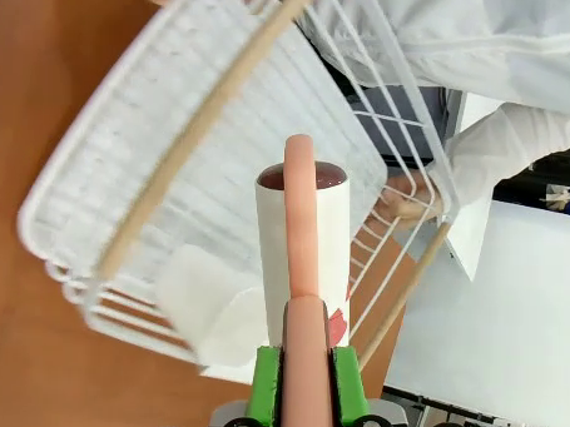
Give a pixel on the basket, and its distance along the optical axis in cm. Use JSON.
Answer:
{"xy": [191, 182], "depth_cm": 46.6}

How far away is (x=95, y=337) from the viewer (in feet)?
1.329

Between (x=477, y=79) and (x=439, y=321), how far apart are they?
4.134 ft

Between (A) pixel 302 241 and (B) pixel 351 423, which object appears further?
(A) pixel 302 241

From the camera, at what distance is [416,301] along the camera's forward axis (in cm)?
166.3

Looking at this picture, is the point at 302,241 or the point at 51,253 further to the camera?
the point at 51,253

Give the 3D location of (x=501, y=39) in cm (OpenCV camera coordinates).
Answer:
(24.2, -20.3, 45.2)

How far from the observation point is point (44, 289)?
358 millimetres

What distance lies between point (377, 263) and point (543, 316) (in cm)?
90.7

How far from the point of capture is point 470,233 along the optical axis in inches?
54.49

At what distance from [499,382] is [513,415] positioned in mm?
130

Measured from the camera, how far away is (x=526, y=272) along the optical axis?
1.489 metres

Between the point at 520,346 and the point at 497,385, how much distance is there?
0.159 metres

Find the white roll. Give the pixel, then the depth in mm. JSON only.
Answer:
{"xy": [332, 256], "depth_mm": 186}

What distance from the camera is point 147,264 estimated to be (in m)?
0.432

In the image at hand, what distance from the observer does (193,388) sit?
1.708 ft

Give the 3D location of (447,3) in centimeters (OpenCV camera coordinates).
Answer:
(18.1, -24.2, 45.7)

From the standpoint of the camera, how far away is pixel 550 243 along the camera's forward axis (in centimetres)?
147.7

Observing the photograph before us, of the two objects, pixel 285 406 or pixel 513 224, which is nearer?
pixel 285 406
